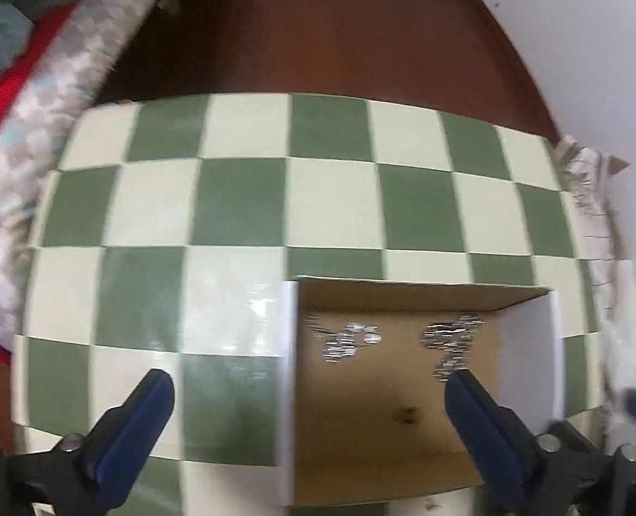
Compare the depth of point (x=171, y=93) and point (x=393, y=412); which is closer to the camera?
point (x=393, y=412)

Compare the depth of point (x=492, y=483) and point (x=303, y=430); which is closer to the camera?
point (x=492, y=483)

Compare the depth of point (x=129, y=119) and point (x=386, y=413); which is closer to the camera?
point (x=386, y=413)

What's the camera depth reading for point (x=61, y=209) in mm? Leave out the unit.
239

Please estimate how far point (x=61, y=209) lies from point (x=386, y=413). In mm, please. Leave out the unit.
325

